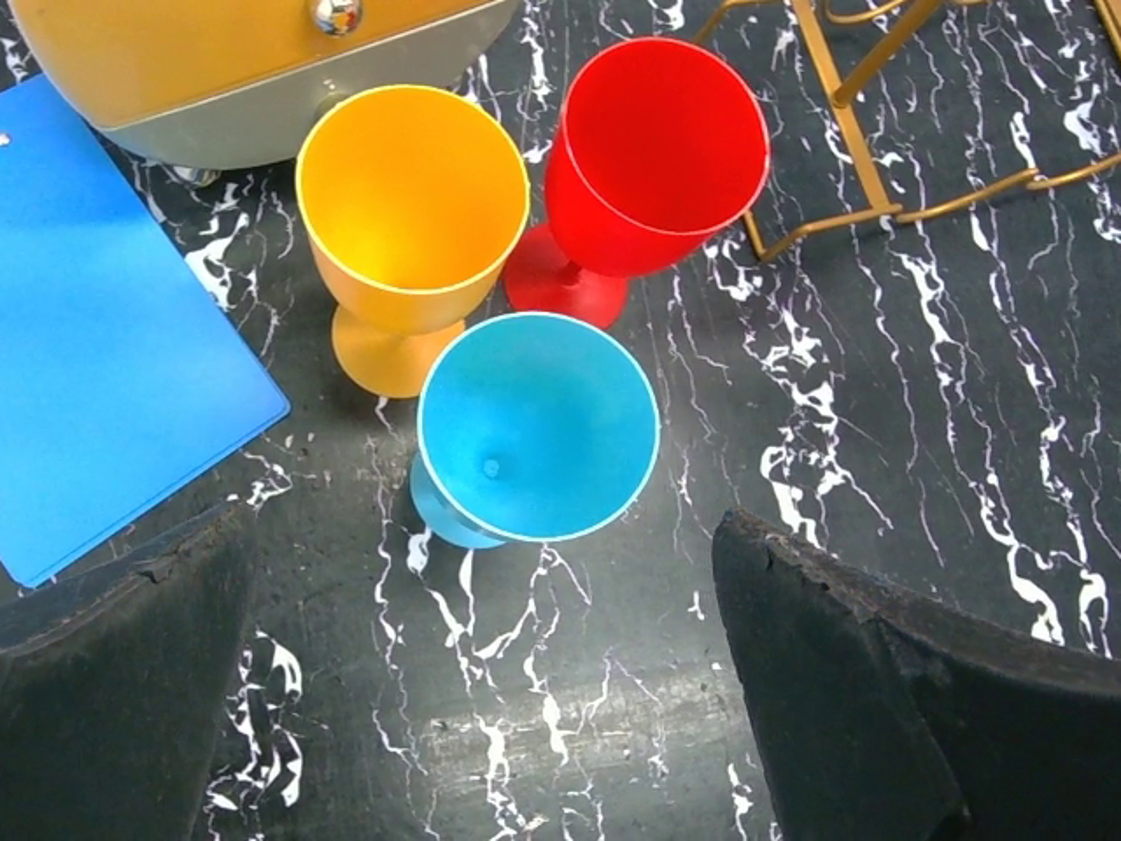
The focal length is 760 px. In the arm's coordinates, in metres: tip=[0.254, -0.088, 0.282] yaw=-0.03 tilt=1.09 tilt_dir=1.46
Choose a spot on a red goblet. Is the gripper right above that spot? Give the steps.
Red goblet: at (655, 167)
Where the gripper would land: (411, 563)
Offset right in the image ≈ 0.103 m
Offset up in the image ≈ 0.179 m
Image right, in the arm's axes = (cos(yaw), sin(yaw)) = (cos(-0.03), sin(-0.03)) = (1.000, -0.030)
Image up, in the arm's axes = (-sin(yaw), cos(yaw)) = (0.030, 1.000)
Move = offset right · image right + offset up · image up = 0.103 · (1.000, -0.030) + 0.179 · (0.030, 1.000) = (0.108, 0.176) m
New position = tip + move = (0.254, -0.088) + (0.108, 0.176) = (0.362, 0.088) m
Distance to move = √(0.108² + 0.176²) = 0.206 m
Lined up (within 0.02 m)? 0.206 ≥ 0.02, so no
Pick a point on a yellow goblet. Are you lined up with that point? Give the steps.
Yellow goblet: at (414, 184)
Where the gripper would land: (411, 563)
Offset right in the image ≈ -0.010 m
Offset up in the image ≈ 0.156 m
Image right, in the arm's axes = (cos(yaw), sin(yaw)) = (cos(-0.03), sin(-0.03)) = (1.000, -0.030)
Image up, in the arm's axes = (-sin(yaw), cos(yaw)) = (0.030, 1.000)
Move = offset right · image right + offset up · image up = -0.010 · (1.000, -0.030) + 0.156 · (0.030, 1.000) = (-0.005, 0.156) m
New position = tip + move = (0.254, -0.088) + (-0.005, 0.156) = (0.249, 0.068) m
Distance to move = √((-0.005)² + 0.156²) = 0.156 m
Lined up (within 0.02 m)? 0.156 ≥ 0.02, so no
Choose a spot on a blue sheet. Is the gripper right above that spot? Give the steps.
Blue sheet: at (6, 296)
Where the gripper would land: (411, 563)
Offset right in the image ≈ -0.215 m
Offset up in the image ≈ 0.134 m
Image right, in the arm's axes = (cos(yaw), sin(yaw)) = (cos(-0.03), sin(-0.03)) = (1.000, -0.030)
Image up, in the arm's axes = (-sin(yaw), cos(yaw)) = (0.030, 1.000)
Move = offset right · image right + offset up · image up = -0.215 · (1.000, -0.030) + 0.134 · (0.030, 1.000) = (-0.211, 0.140) m
New position = tip + move = (0.254, -0.088) + (-0.211, 0.140) = (0.043, 0.052) m
Distance to move = √((-0.211)² + 0.140²) = 0.253 m
Lined up (within 0.02 m)? 0.253 ≥ 0.02, so no
